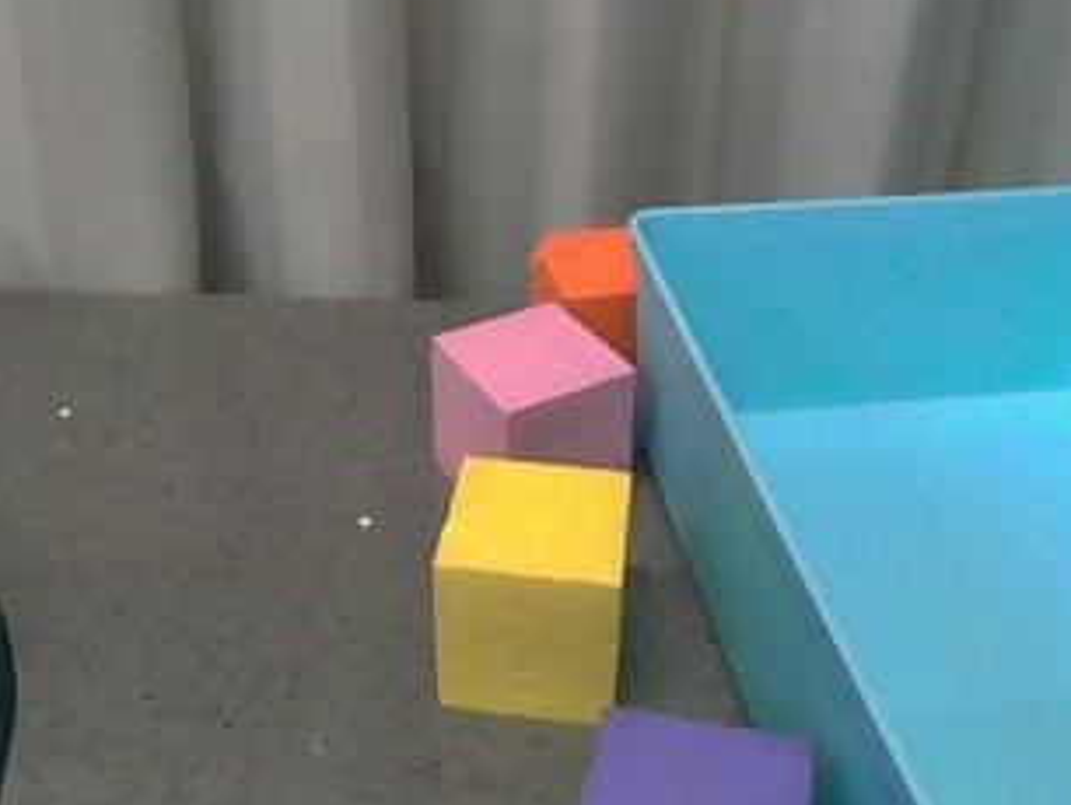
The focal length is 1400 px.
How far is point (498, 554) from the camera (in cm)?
44.0
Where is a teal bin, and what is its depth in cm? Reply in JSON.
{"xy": [967, 432], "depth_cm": 60.8}
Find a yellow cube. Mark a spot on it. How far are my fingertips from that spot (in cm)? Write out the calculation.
Where the fingertips would meet: pixel (552, 638), depth ≈ 10.0 cm
Yellow cube: pixel (530, 561), depth ≈ 43.7 cm
Forward = object depth - fingertip depth = 43.7 - 10.0 = 33.7 cm
Right of the fingertips ≈ 1.9 cm
Down from the fingertips ≈ 5.2 cm
Distance = √(forward² + right² + down²) = √(33.7² + 1.9² + 5.2²) = 34.2 cm
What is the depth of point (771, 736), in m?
0.377
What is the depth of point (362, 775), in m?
0.446
